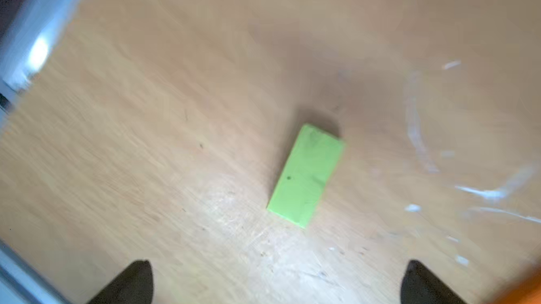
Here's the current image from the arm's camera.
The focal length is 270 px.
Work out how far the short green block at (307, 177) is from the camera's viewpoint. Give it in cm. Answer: 17.6 cm from the camera.
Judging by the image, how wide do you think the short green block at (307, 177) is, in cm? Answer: Just about 2.9 cm.
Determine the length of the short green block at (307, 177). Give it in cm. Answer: close to 6.1 cm
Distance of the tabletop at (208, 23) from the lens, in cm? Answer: 19.2 cm from the camera.
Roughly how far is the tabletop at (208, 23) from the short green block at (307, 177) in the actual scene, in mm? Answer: I get 120 mm.
